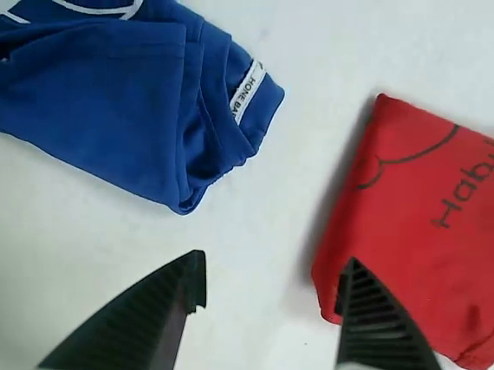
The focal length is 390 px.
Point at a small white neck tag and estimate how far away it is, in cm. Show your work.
Pixel: (246, 91)
Endpoints: (233, 115), (261, 64)
Size in pixels = √((261 - 233)² + (115 - 64)²) = 58 px
Real size ≈ 3.3 cm
Distance from the camera = focal length × real size / size in pixels = 390 × 3.3 / 58 = 22.2 cm
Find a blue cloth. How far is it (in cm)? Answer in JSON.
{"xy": [120, 97], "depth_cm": 20.6}
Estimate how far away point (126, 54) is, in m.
0.204
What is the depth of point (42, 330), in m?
0.249
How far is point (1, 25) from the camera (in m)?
0.207
